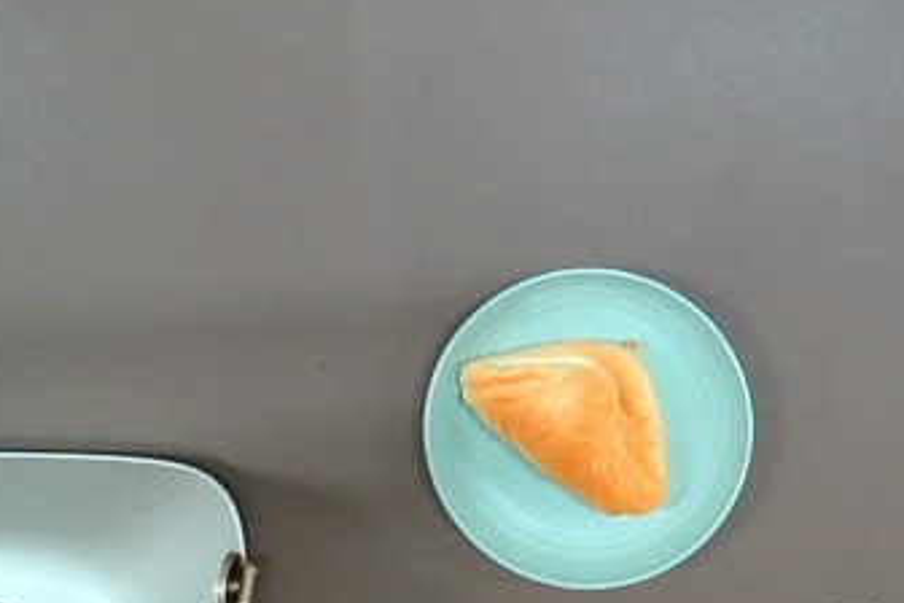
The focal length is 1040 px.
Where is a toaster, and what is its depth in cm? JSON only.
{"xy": [90, 545], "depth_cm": 52.3}
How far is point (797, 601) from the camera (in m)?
0.67
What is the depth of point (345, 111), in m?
0.63
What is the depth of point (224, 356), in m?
0.65
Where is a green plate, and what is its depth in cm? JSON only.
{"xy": [509, 510], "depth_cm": 65.1}
